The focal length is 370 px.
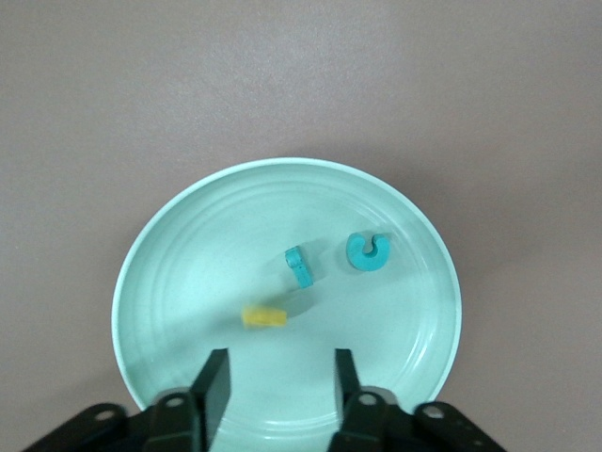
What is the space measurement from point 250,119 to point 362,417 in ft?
0.53

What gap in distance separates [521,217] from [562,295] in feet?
0.21

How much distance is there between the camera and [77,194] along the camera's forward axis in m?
0.21

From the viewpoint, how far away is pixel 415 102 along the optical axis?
0.21 metres

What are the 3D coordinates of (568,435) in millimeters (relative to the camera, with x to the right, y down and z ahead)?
(196, 152, 269)

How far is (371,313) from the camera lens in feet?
0.75

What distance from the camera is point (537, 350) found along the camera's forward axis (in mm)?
252

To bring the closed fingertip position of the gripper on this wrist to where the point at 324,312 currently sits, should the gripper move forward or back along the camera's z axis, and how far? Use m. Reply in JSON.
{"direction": "forward", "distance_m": 0.063}

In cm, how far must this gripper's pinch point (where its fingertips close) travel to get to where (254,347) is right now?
6.8

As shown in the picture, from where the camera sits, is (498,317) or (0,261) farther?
(498,317)

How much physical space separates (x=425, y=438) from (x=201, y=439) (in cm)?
7.0

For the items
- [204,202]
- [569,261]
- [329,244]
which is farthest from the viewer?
[569,261]

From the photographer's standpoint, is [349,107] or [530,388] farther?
[530,388]

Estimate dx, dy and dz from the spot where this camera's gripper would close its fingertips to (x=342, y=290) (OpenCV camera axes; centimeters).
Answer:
(3.4, -2.5, 6.1)

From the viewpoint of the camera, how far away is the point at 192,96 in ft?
0.66

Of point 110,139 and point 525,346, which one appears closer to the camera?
point 110,139

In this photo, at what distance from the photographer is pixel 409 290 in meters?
0.22

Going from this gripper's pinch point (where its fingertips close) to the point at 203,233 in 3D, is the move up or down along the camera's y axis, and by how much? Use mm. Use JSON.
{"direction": "up", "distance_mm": 61}

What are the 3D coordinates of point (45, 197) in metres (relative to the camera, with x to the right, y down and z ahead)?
(-0.148, -0.019, 0.207)

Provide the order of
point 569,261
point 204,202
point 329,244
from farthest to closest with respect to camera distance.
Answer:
point 569,261, point 329,244, point 204,202

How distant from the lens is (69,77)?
0.641 feet

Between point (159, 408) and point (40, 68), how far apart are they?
18.9 centimetres

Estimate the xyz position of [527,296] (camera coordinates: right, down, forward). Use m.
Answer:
(0.149, 0.044, 0.242)

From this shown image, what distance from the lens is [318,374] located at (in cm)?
23.5

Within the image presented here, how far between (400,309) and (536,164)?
123mm

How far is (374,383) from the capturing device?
23.6 cm

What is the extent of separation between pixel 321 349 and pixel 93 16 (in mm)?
228
